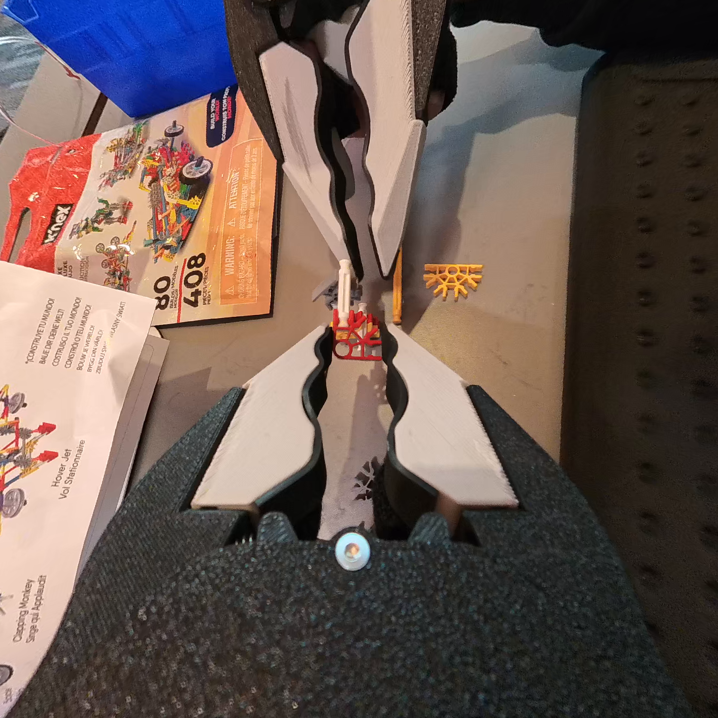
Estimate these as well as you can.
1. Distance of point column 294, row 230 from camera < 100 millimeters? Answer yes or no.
No.
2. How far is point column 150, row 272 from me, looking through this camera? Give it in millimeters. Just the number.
275
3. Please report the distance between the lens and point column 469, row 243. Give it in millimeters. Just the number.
212
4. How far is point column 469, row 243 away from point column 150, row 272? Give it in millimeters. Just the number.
275
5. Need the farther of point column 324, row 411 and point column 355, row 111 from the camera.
point column 324, row 411
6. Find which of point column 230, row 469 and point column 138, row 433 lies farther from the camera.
point column 138, row 433
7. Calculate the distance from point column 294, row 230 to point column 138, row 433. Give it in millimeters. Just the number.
187
